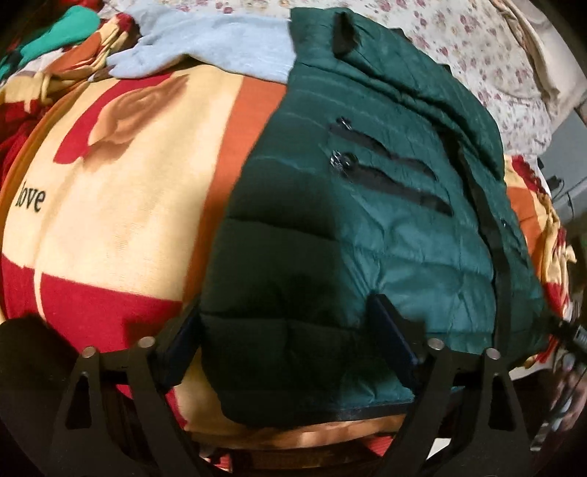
Say which is more distant from the camera: the point at <246, 112> or the dark green quilted puffer jacket @ <367, 206>.
[a] the dark green quilted puffer jacket @ <367, 206> [b] the point at <246, 112>
b
The point at <443, 274> further away than the point at <163, 332>?
[a] Yes [b] No
a
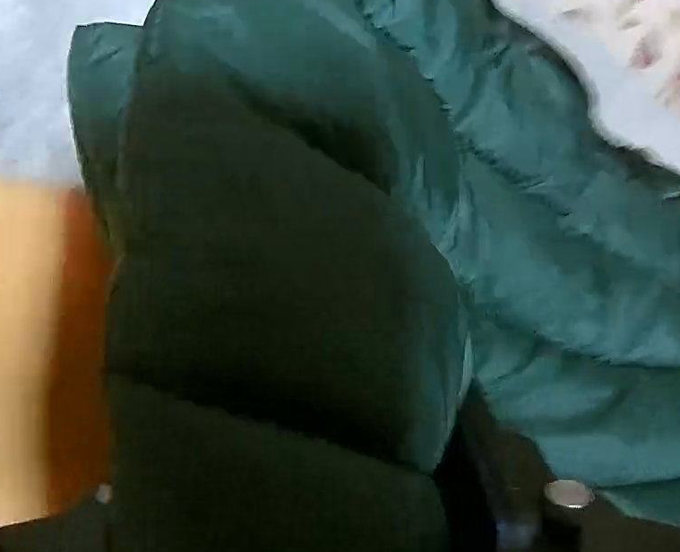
Say which is more distant from the camera: the green jacket @ <572, 245> or the point at <35, 101>.
[a] the green jacket @ <572, 245> [b] the point at <35, 101>
b
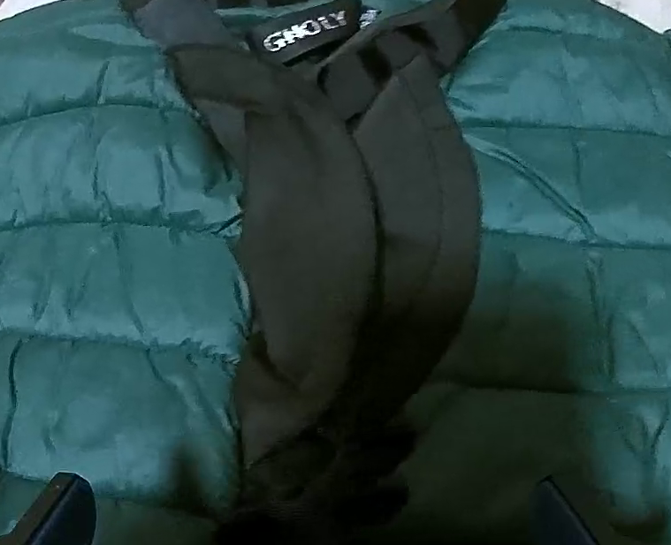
Say which is more distant from the camera: the dark green quilted jacket @ <87, 320> or the neck label @ <312, 36>.
[a] the neck label [b] the dark green quilted jacket
a
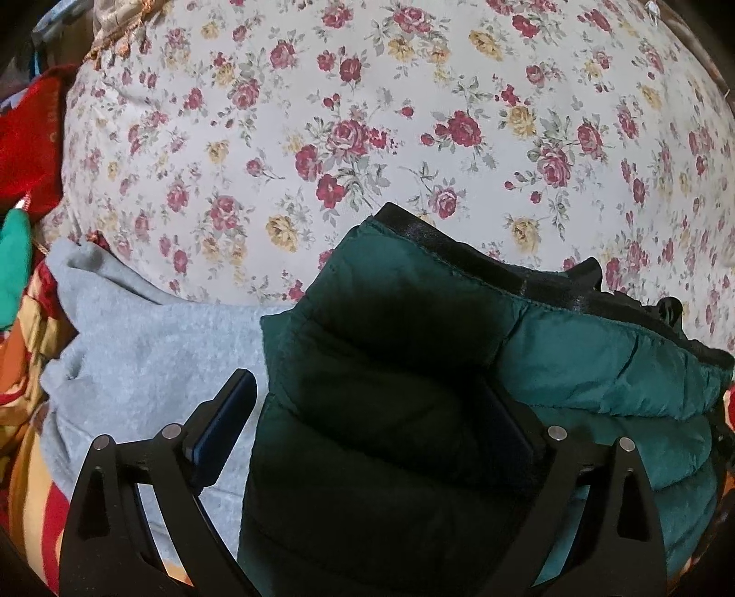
Say which is more distant from the camera: the dark green quilted puffer jacket @ <459, 358> or the point at <240, 109>.
[a] the dark green quilted puffer jacket @ <459, 358> [b] the point at <240, 109>
b
